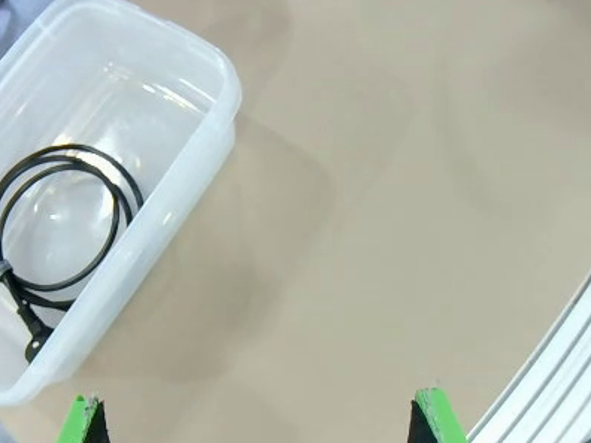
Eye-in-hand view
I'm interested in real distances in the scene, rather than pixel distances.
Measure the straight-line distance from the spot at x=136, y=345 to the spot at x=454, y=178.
Around 330 mm.
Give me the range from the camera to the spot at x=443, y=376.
Around 443 mm.
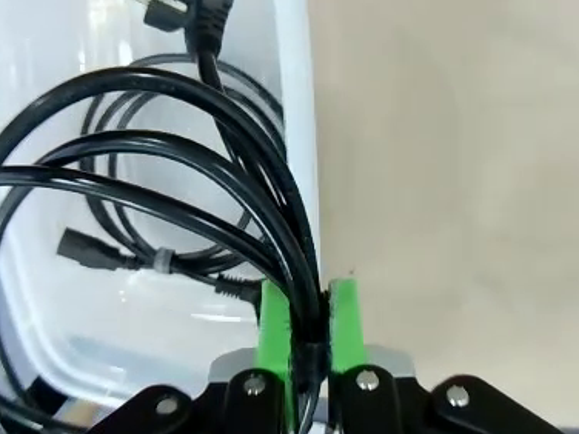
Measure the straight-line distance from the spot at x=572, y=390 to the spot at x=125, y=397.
Around 341 mm.
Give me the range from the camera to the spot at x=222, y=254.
Around 398 mm.
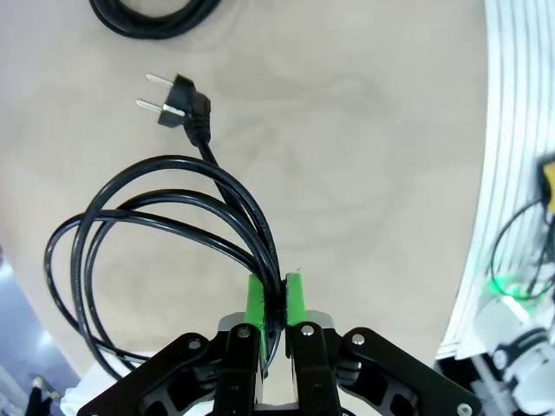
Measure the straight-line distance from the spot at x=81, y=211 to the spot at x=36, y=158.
Around 81 mm.
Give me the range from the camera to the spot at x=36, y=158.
Around 265 mm.
